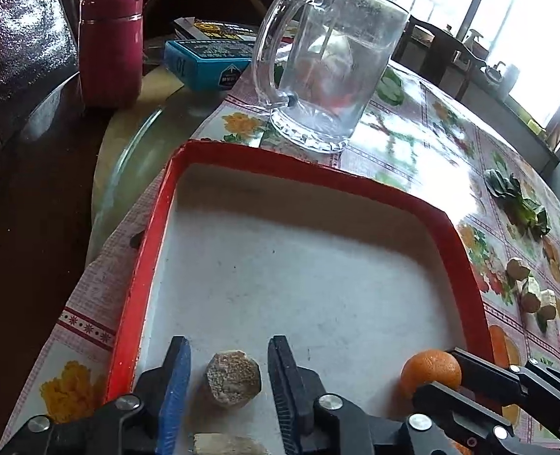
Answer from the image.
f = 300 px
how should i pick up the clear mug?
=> hold it firmly by the handle and keep it from knocking into anything, since it may be breakable.
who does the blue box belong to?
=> can't tell from the photo
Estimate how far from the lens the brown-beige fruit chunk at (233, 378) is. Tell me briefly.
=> Around 10.5 cm.
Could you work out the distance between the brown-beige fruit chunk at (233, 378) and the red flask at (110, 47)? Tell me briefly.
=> I get 30.4 cm.
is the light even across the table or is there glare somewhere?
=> there's bright glare on the tablecloth
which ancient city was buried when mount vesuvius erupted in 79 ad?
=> pompeii was buried by that eruption, along with nearby herculaneum.
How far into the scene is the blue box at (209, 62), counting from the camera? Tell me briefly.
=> Around 26.2 cm.
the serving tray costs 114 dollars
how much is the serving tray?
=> 114 dollars
